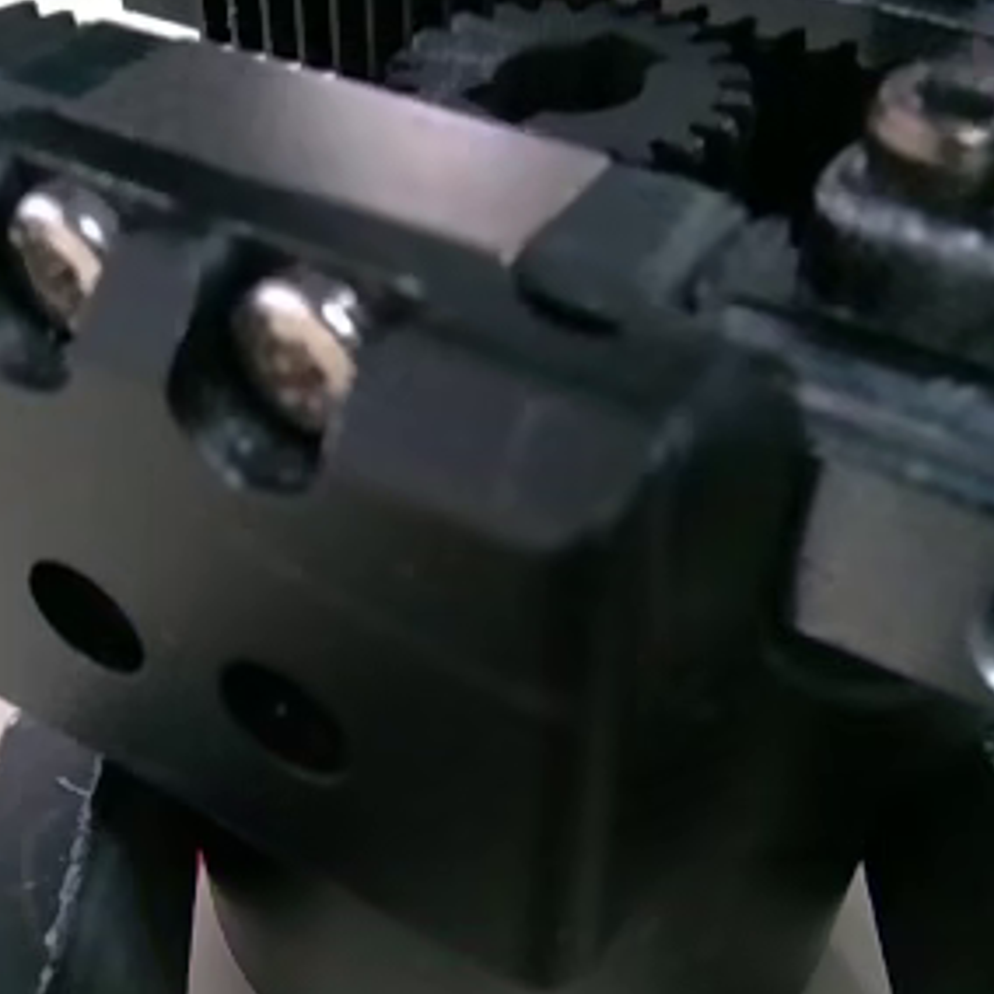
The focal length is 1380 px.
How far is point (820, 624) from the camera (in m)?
0.06
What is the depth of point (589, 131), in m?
0.06
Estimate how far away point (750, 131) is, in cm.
6.5
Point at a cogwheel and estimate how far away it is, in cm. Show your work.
Location: (642, 89)
Endpoints: (436, 28), (749, 117)
Apparent span = sqrt((749 - 436)^2 + (117 - 28)^2) = 325 px
True span: about 1.6 cm
Depth = focal length * true span / apparent span = 1380 * 1.6 / 325 = 6.8 cm
